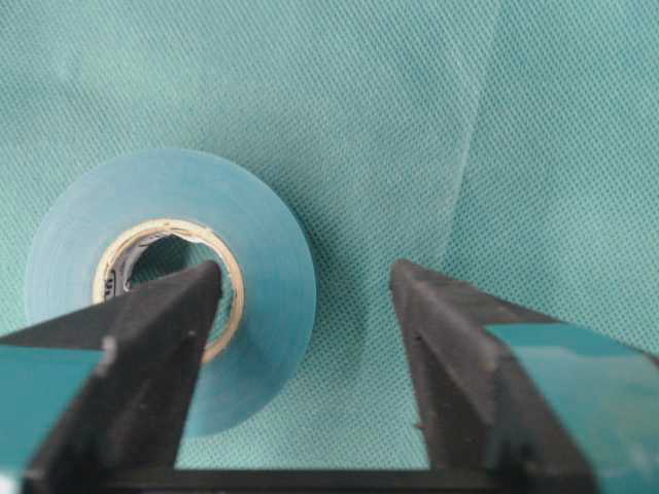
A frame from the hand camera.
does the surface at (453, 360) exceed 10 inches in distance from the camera no
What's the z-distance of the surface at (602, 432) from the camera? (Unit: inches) 3.1 inches
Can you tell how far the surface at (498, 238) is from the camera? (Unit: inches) 6.9 inches
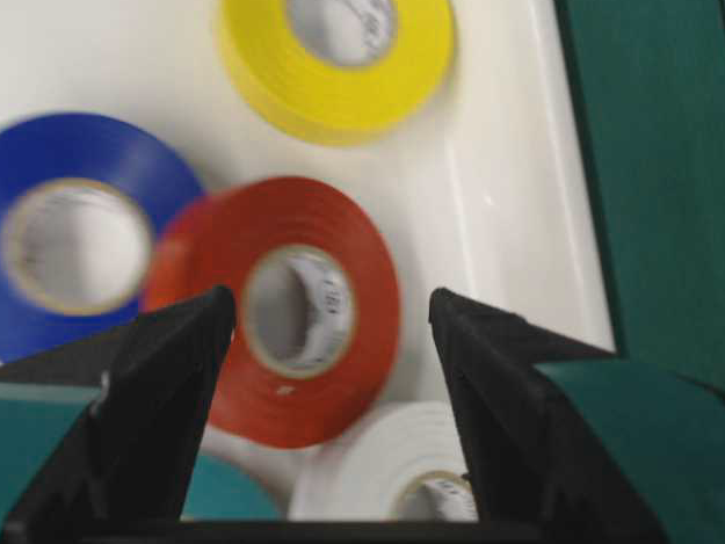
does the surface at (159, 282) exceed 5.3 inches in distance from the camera yes
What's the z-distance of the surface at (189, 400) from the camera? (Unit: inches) 5.2 inches
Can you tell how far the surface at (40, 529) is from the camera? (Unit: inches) 3.1 inches
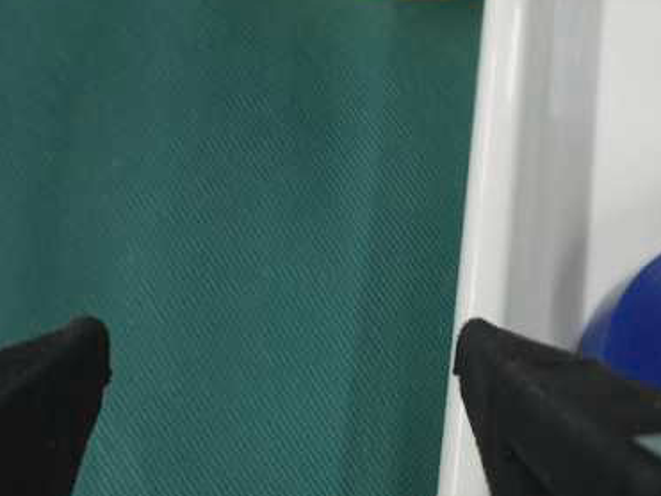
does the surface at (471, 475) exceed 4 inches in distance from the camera yes
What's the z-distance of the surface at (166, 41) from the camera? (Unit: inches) 11.2 inches
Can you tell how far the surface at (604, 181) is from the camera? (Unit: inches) 11.5 inches
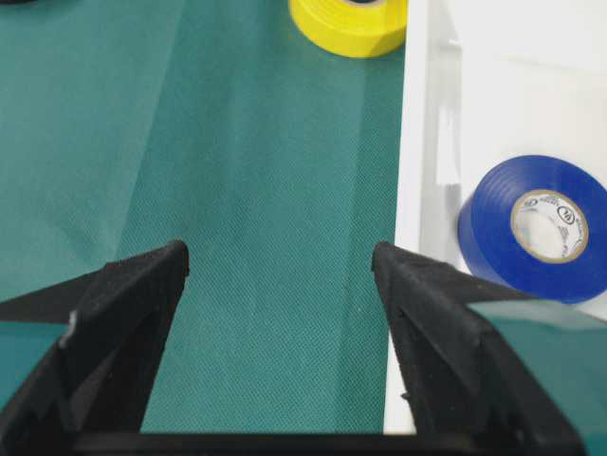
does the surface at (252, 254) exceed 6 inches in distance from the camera yes
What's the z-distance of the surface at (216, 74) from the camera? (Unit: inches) 12.8 inches
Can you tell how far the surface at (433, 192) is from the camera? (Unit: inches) 12.1 inches
